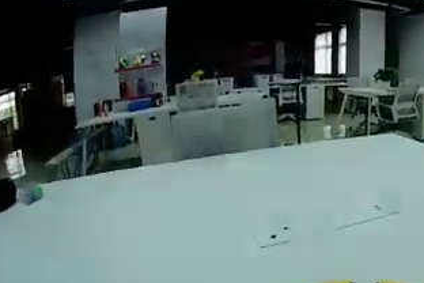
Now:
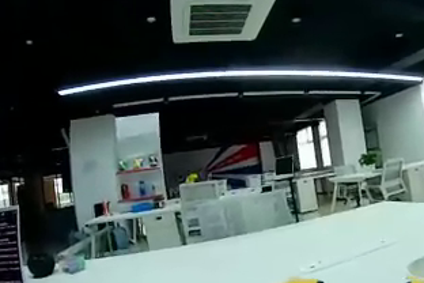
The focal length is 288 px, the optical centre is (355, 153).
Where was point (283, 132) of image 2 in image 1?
[301, 33]
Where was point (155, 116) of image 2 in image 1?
[163, 10]
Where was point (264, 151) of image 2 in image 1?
[278, 51]
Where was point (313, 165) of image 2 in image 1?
[327, 71]
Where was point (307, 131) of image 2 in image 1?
[327, 35]
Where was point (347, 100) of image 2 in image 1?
[373, 10]
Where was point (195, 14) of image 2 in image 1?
out of view
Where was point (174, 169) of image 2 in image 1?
[180, 64]
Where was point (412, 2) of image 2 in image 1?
out of view
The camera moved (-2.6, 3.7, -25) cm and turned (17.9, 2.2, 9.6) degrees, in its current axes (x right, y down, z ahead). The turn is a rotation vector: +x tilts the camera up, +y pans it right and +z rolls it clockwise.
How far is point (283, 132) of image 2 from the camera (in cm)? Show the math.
Same point in image 1: (301, 33)
Lens distortion: too large to triangulate
Depth ≈ 590.3 cm
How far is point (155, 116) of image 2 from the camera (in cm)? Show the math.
Same point in image 1: (163, 10)
Lens distortion: too large to triangulate
Depth ≈ 339.4 cm
